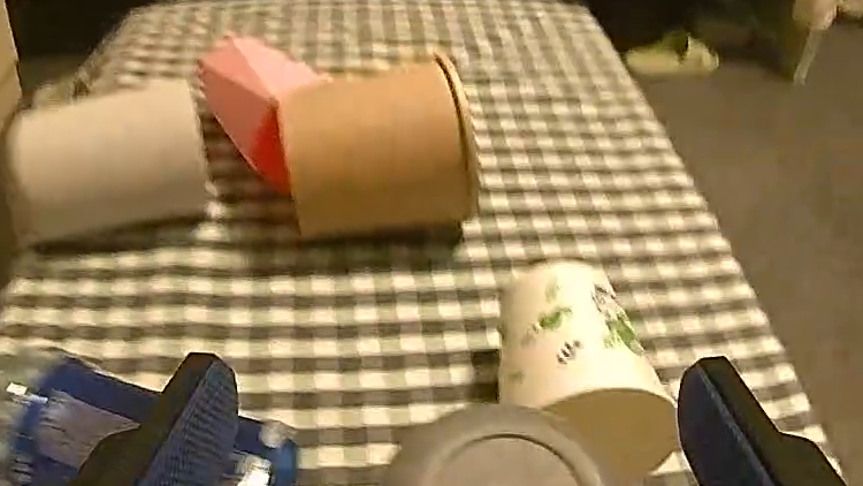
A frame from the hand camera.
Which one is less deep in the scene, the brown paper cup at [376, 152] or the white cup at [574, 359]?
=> the white cup
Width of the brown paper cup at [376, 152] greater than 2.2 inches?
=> yes
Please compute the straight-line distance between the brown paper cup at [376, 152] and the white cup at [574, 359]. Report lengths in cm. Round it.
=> 14 centimetres
